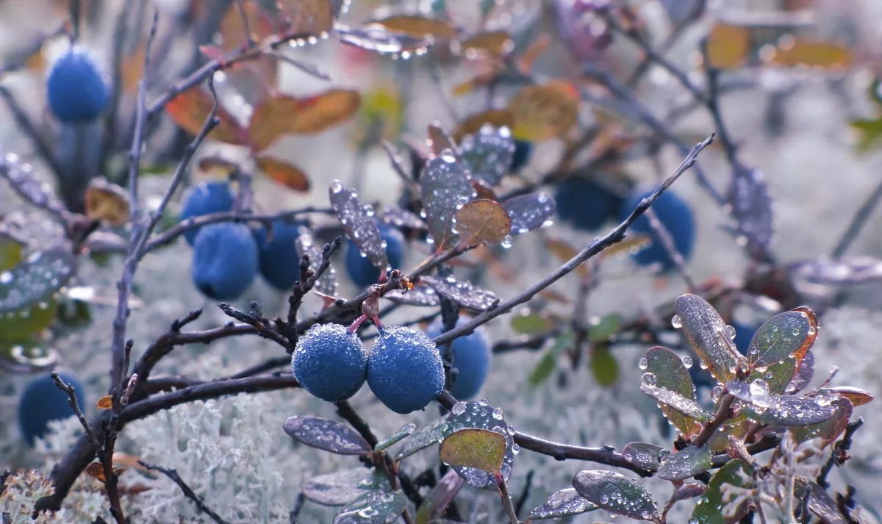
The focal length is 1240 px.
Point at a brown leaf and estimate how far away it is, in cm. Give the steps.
Location: (300, 115)
Edges: (248, 130), (360, 98)
Size in the image = √((360 − 248)² + (130 − 98)²) = 116 px
Real size ≈ 1.7 cm
Distance from the camera = focal length × real size / size in the image = 1240 × 1.7 / 116 = 18.2 cm
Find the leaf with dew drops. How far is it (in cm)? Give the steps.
Location: (444, 197)
Edges: (440, 250), (447, 153)
Size in the image = √((447 − 440)² + (250 − 153)²) = 97 px
Real size ≈ 1.2 cm
Distance from the camera = focal length × real size / size in the image = 1240 × 1.2 / 97 = 15.3 cm
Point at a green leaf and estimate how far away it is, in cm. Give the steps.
Location: (707, 336)
Edges: (682, 295), (733, 378)
Size in the image = √((733 − 682)² + (378 − 295)²) = 97 px
Real size ≈ 1.1 cm
Distance from the camera = focal length × real size / size in the image = 1240 × 1.1 / 97 = 14.1 cm
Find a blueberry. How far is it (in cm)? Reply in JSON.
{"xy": [405, 370], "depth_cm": 13.0}
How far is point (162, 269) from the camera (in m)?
0.227
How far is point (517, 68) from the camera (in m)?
0.221
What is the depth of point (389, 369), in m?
0.130
